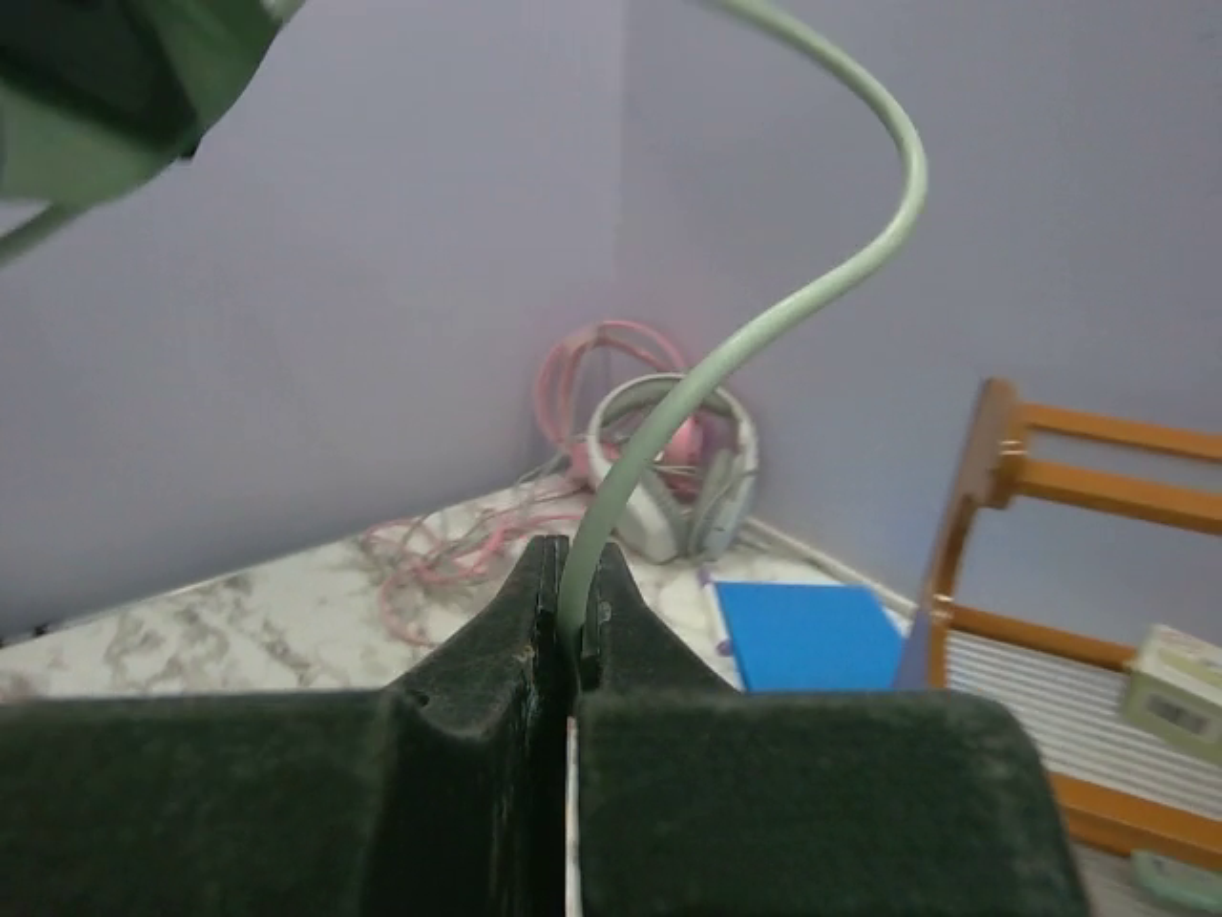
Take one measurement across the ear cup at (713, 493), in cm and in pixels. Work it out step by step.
True span ≈ 11.6 cm
Edge pixels: (691, 553), (729, 452)
Span in pixels = sqrt((729 - 691)^2 + (553 - 452)^2) = 108 px
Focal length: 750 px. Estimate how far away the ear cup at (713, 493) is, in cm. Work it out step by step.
Distance from the camera = focal length * true span / span in pixels = 750 * 11.6 / 108 = 80.6 cm
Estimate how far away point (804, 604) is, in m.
0.713
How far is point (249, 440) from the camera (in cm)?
72.4
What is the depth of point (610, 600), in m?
0.108
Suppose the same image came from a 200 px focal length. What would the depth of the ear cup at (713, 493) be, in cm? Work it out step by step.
Distance from the camera = focal length * true span / span in pixels = 200 * 11.6 / 108 = 21.5 cm
